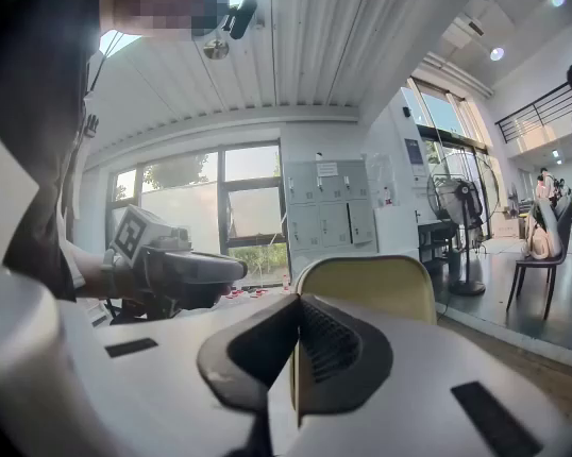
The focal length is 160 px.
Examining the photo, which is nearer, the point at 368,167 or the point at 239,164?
the point at 368,167

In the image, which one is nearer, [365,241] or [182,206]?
[365,241]

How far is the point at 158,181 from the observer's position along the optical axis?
2397 mm

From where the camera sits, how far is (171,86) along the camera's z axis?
134.2 centimetres

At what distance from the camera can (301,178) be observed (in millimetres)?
1605

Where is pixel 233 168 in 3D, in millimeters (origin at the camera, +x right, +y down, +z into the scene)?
(-836, -929, 2367)

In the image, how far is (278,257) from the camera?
2.293 metres

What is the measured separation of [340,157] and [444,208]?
1.972 metres

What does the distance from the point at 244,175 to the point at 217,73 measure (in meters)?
1.436

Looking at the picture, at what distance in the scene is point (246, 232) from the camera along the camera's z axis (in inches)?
91.24

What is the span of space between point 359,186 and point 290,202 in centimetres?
77.4

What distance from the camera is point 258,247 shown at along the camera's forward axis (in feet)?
7.565

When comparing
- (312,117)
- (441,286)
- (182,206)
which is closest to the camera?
(441,286)

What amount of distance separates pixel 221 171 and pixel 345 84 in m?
2.189

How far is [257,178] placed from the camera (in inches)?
91.63

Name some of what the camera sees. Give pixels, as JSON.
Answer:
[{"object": "folding chair", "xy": [379, 286]}]

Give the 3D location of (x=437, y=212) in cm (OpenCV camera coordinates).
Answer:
(250.6, -22.5, 201.0)

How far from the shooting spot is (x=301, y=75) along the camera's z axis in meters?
1.463
